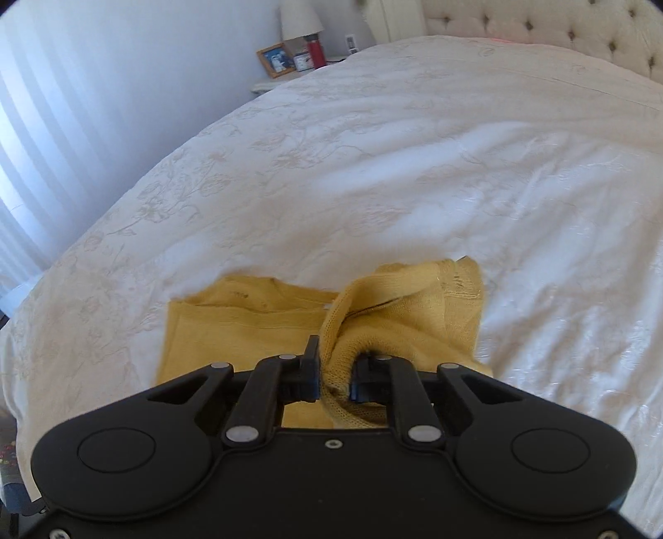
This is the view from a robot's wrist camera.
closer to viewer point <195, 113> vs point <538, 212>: Point <538, 212>.
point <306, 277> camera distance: 31.9 centimetres.
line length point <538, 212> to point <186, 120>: 140.3 centimetres.
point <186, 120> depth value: 116.4 centimetres.
